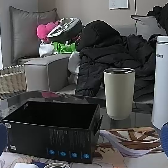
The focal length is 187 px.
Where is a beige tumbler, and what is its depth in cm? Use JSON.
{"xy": [118, 93], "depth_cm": 46.1}
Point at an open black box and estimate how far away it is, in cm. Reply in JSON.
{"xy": [52, 131], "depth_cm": 30.3}
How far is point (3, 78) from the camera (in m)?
1.200
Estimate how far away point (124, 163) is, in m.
0.300
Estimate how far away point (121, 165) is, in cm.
29.3
